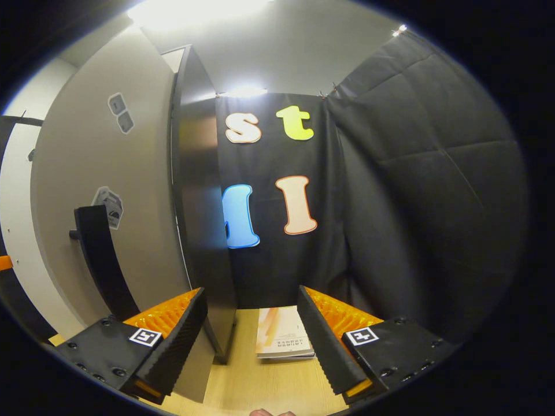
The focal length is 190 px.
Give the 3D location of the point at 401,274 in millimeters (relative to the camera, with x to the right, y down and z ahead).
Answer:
(487, 279, 548)

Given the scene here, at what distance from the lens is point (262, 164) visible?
0.900m

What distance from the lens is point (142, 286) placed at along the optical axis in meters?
0.164

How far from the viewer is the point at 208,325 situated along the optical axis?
309 millimetres

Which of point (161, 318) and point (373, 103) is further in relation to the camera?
point (373, 103)

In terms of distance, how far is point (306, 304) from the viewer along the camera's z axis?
0.390 ft

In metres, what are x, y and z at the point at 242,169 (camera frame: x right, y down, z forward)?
(-0.166, -0.213, 0.865)

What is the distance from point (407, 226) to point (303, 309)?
0.634 m

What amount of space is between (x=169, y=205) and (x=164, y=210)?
0.063ft

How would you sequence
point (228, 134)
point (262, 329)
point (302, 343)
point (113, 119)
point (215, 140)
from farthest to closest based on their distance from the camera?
point (228, 134) > point (215, 140) > point (262, 329) > point (302, 343) > point (113, 119)

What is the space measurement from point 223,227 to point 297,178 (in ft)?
1.668

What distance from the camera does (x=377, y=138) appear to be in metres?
0.671

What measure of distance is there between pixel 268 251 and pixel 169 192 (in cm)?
63.6

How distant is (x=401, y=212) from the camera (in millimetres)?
587

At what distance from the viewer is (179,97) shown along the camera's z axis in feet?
0.873

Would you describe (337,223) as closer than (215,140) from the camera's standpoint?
No

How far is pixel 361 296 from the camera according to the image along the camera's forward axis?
0.747 m
